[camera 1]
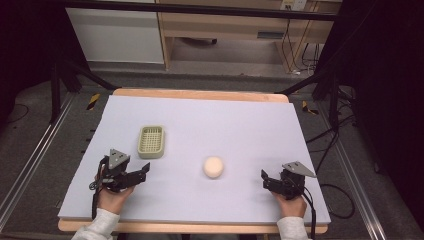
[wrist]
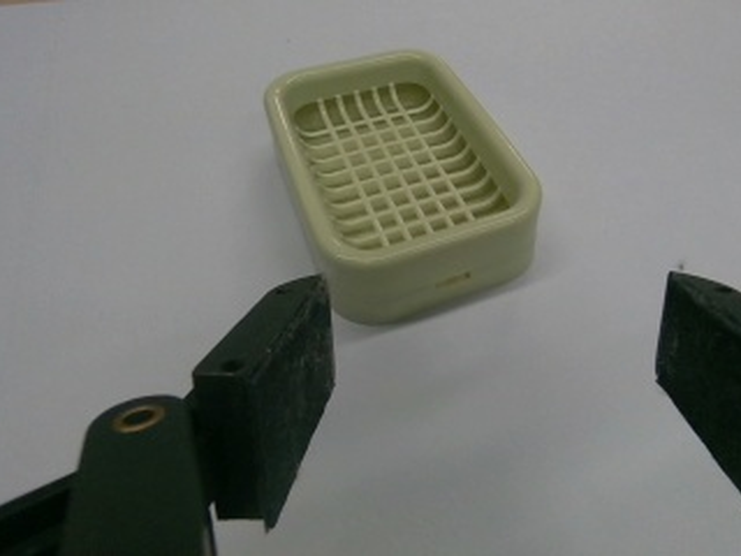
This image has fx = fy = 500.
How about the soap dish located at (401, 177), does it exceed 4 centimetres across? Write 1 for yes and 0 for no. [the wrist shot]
1
